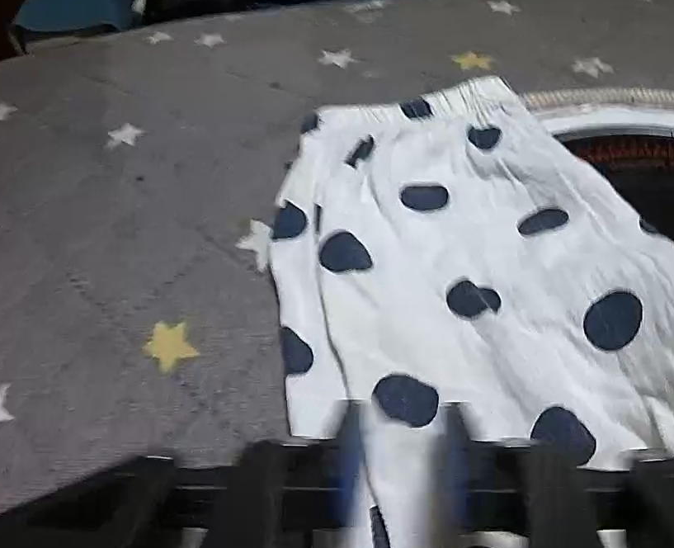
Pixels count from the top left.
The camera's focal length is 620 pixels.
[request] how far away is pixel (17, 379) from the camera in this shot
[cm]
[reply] around 20.1 centimeters
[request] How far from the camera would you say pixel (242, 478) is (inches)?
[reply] around 3.5 inches
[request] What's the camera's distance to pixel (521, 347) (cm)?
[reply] around 18.0 centimeters
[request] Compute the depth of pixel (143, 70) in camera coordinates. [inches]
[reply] around 15.3 inches
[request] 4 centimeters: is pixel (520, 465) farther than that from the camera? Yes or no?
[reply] yes
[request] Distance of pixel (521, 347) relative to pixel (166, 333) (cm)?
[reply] around 12.1 centimeters
